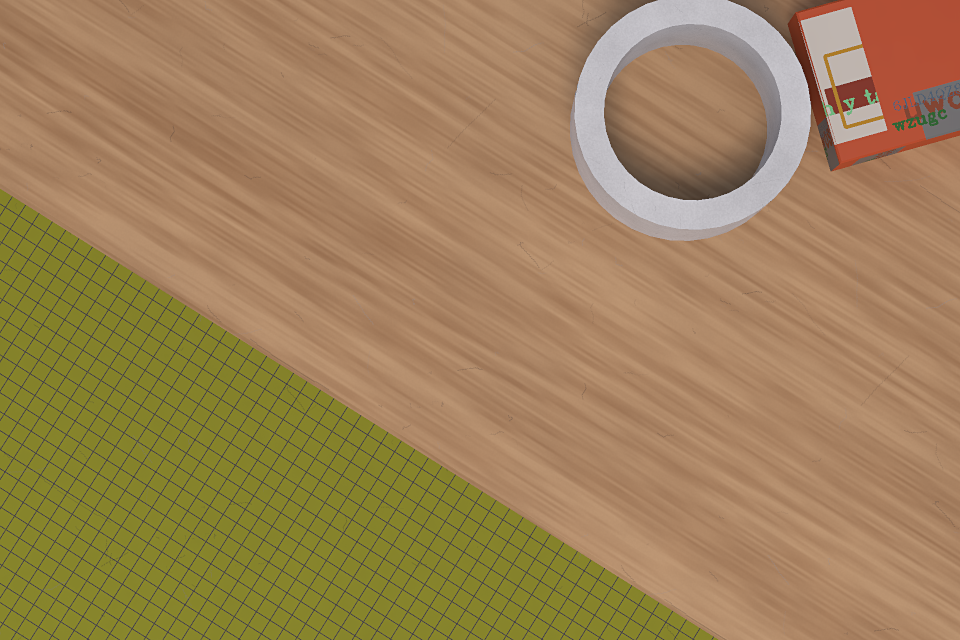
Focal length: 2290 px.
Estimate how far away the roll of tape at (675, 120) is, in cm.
97.3
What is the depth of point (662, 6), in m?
0.980
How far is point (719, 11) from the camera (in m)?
0.980
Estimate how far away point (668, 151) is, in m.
1.024
